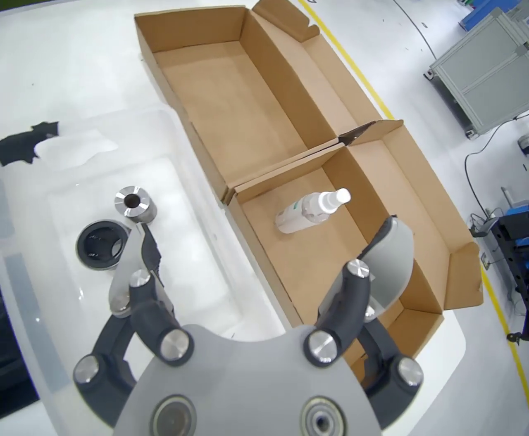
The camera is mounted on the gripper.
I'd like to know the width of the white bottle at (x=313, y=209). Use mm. 37mm
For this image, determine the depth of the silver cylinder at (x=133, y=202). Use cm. 24cm
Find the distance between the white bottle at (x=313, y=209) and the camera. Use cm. 23cm
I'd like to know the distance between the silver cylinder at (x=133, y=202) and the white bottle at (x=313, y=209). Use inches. 8in
